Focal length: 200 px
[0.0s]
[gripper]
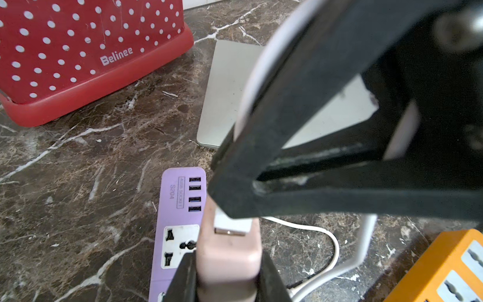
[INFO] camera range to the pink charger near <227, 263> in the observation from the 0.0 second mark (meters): 0.071
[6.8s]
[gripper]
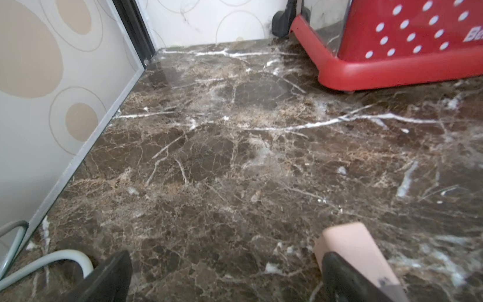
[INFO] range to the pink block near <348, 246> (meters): 0.118
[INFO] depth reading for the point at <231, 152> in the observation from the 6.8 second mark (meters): 0.216
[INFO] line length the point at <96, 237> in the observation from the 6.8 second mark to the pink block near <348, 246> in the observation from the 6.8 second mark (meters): 0.204
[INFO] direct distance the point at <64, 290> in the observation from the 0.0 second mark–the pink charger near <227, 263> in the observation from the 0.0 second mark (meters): 0.216
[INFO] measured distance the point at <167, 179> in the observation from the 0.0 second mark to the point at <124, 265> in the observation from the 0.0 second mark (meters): 0.092
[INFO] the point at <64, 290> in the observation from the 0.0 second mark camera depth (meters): 0.176
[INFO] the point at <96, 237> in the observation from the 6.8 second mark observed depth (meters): 0.171
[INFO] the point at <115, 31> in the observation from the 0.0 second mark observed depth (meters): 0.231
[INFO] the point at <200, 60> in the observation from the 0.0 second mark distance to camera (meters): 0.349
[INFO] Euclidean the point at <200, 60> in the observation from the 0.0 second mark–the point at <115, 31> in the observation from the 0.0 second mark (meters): 0.144
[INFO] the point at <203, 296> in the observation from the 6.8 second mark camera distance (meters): 0.140
